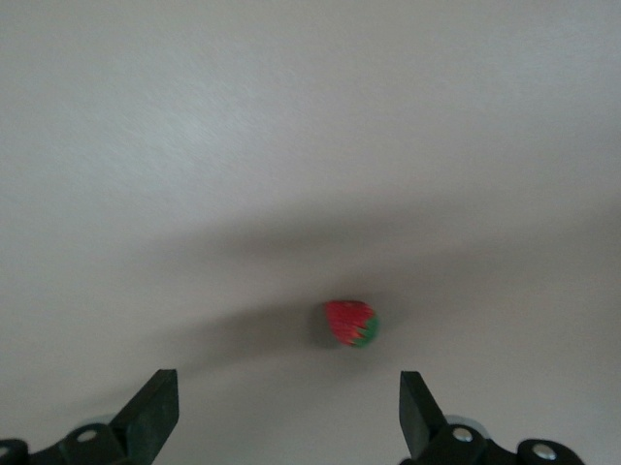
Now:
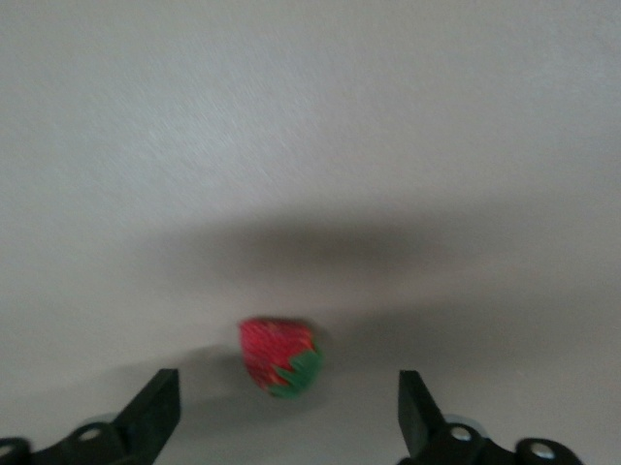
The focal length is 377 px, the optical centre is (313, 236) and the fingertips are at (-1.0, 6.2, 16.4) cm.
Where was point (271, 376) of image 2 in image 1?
[352, 333]
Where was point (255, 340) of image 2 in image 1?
[338, 313]
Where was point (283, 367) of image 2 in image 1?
[361, 327]
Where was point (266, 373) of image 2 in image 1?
[348, 332]
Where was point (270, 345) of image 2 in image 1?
[350, 315]
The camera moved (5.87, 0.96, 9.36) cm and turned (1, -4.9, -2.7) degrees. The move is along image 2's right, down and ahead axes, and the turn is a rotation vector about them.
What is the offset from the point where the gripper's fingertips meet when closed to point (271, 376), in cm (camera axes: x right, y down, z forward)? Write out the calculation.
Match in image 1: (352, 333)
Lens distortion: small
Corrected for the turn = (352, 333) rotated by (-1, 4.9, 2.7) degrees = (380, 344)
Shift in x = 380 - 271 = 109 px
Pixels from centre = 380 - 313 = 67 px
Depth = (focal length * move right - pixels from centre * move ahead) / shift = (377 * 5.87 - 67 * 9.36) / 109 = (2212.99 - 627.12) / 109 = 1585.87 / 109 = 14.5 cm
Right of the camera = (x - centre x) * depth / focal length = (271 - 313) * 14.5 / 377 = -1.6 cm
Down from the camera = (y - centre y) * depth / focal length = (376 - 236) * 14.5 / 377 = 5.4 cm
Offset = (right, down, depth) - fingertips = (-1.6, 5.4, 14.5) - (-1.0, 6.2, 16.4) = (-0.6, -0.8, -1.9) cm
Between the fingers? yes
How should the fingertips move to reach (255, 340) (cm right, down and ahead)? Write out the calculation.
Match in image 1: (338, 313)
Lens distortion: small
Corrected for the turn = (338, 313) rotated by (-1, 4.9, 2.7) degrees = (367, 322)
Shift in x = 367 - 255 = 112 px
Pixels from centre = 367 - 313 = 54 px
Depth = (focal length * move right - pixels from centre * move ahead) / shift = (377 * 5.87 - 54 * 9.36) / 112 = (2212.99 - 505.44) / 112 = 1707.55 / 112 = 15.2 cm
Right of the camera = (x - centre x) * depth / focal length = (255 - 313) * 15.2 / 377 = -2.3 cm
Down from the camera = (y - centre y) * depth / focal length = (340 - 236) * 15.2 / 377 = 4.2 cm
Offset = (right, down, depth) - fingertips = (-2.3, 4.2, 15.2) - (-1.0, 6.2, 16.4) = (-1.3, -2.0, -1.2) cm
Between the fingers? no
